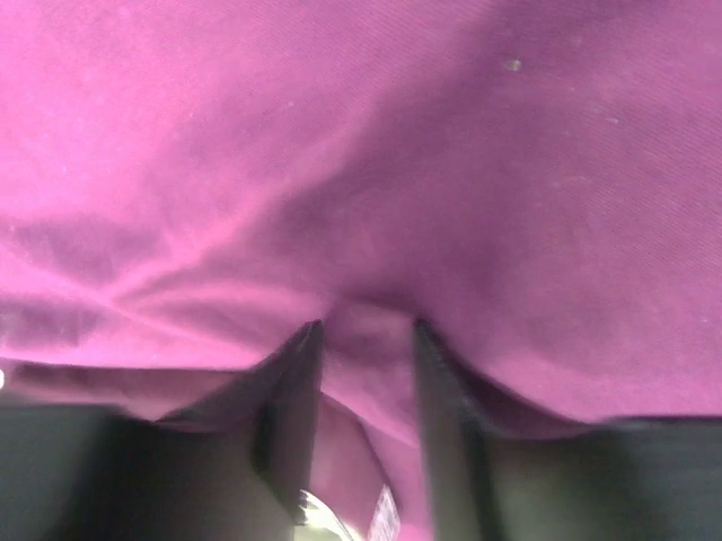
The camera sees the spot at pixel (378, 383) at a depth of 6.7 inches.
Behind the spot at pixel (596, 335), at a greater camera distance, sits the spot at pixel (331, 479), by 2.4 inches.
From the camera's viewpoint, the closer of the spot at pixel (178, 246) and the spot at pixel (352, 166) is the spot at pixel (352, 166).
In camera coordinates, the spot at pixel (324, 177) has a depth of 4.6 inches.
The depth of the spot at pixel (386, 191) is 4.5 inches.
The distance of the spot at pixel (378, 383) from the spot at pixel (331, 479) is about 2.1 inches.
